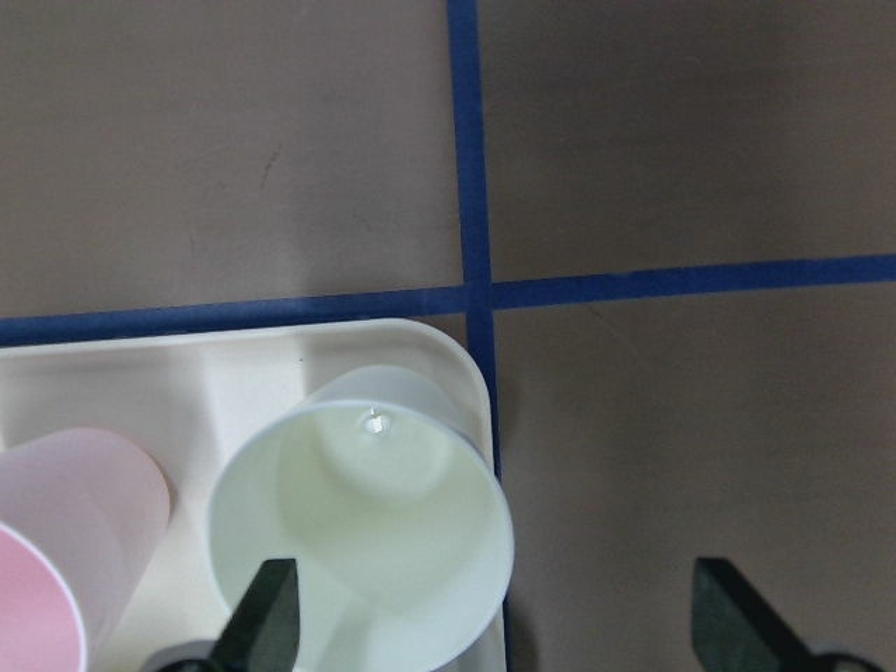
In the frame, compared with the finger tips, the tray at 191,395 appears higher.
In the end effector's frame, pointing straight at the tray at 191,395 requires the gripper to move up.
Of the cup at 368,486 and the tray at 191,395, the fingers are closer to the cup.
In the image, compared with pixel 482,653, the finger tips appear higher.
